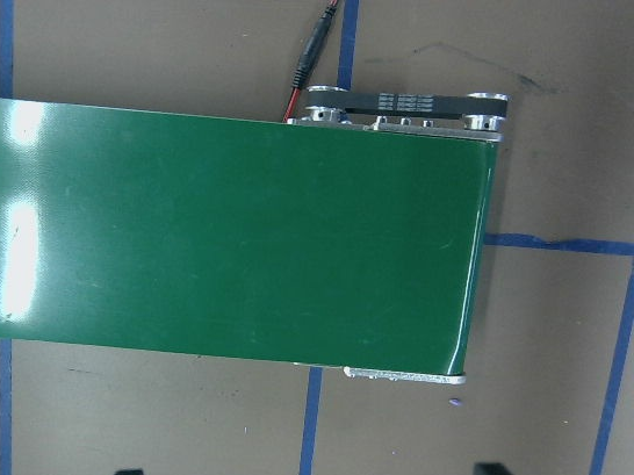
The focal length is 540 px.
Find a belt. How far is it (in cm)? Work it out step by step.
Location: (181, 221)
Edges: (176, 351), (194, 116)
Size in pixels = sqrt((194 - 176)^2 + (351 - 116)^2) = 236 px
Actual size ≈ 15.0 cm
Depth = focal length * actual size / size in pixels = 540 * 15.0 / 236 = 34.3 cm
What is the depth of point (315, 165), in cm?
33.3
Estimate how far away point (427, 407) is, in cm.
43.1
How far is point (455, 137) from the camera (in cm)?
33.2
